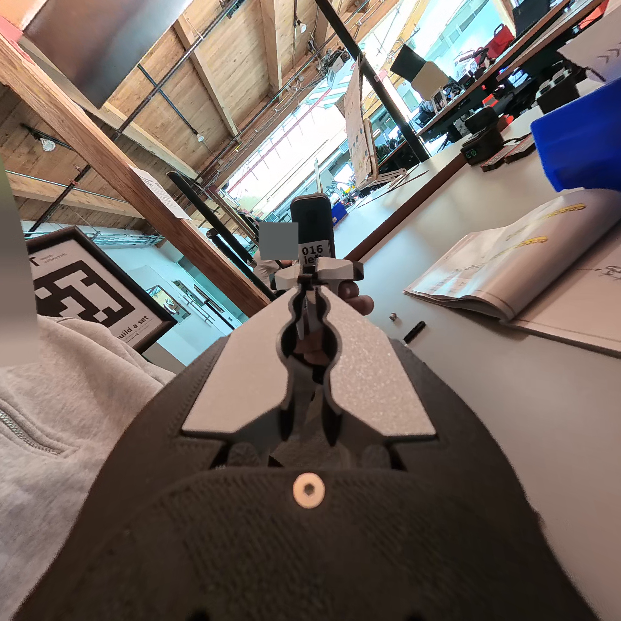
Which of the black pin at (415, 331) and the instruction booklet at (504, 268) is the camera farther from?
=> black pin
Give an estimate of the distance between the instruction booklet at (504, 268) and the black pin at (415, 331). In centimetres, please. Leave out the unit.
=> 10.2
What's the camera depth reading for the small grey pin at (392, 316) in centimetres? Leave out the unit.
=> 34.6
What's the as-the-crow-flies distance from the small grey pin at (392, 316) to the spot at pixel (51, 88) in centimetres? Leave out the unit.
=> 241.1
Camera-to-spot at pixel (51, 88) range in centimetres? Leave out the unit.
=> 153.5
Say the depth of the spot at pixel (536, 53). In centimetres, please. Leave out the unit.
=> 157.3
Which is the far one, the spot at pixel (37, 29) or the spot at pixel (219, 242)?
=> spot at pixel (37, 29)
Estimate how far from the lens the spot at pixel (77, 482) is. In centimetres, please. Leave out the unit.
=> 18.9
